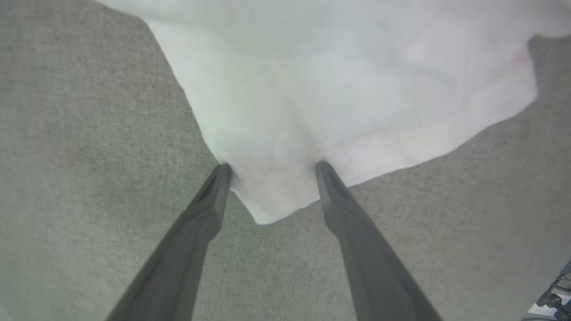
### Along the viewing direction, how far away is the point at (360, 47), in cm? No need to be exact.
9 cm

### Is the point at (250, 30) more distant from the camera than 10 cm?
no

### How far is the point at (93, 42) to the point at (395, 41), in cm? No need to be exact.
13 cm

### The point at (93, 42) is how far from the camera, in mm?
89 mm

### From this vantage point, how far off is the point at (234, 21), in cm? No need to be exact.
8 cm

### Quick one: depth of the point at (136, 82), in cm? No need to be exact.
9 cm

